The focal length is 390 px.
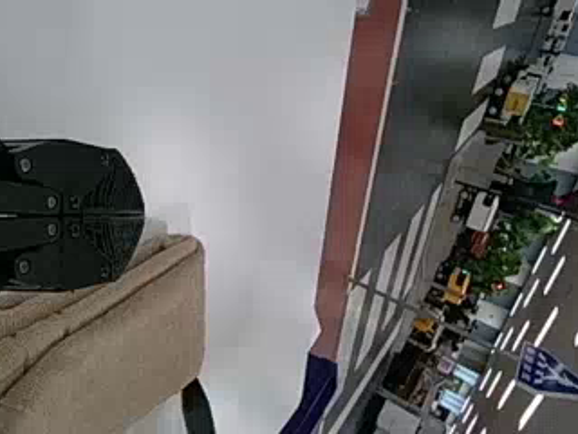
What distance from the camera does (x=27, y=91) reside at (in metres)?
0.229

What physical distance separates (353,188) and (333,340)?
1.820 m

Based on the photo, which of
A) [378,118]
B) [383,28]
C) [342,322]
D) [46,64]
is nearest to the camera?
[46,64]

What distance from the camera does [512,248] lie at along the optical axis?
403.63 inches

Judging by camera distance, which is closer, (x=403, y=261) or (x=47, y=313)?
(x=47, y=313)

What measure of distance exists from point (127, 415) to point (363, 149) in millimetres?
2959

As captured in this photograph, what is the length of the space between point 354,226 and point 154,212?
10.778 ft

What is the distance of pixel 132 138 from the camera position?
30.3 centimetres

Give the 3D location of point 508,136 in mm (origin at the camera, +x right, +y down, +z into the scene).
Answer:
(4223, -1551, 7643)

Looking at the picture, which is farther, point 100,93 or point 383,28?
point 383,28

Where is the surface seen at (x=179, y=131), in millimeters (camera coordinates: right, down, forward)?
(-96, -76, 340)

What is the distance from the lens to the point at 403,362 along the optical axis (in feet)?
28.013

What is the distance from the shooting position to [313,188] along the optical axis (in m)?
0.605

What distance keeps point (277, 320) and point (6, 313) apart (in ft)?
1.509

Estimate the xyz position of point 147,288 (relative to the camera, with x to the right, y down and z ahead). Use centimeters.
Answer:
(-12.3, 6.2, 33.4)

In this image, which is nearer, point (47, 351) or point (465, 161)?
point (47, 351)

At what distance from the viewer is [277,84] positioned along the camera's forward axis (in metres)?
0.435

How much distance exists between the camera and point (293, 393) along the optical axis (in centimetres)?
89.3

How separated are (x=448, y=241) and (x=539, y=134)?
2.738 m

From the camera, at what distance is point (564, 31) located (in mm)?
10098

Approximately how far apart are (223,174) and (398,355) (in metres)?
9.093

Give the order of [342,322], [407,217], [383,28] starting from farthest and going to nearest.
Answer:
[407,217]
[342,322]
[383,28]

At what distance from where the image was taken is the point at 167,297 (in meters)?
0.345
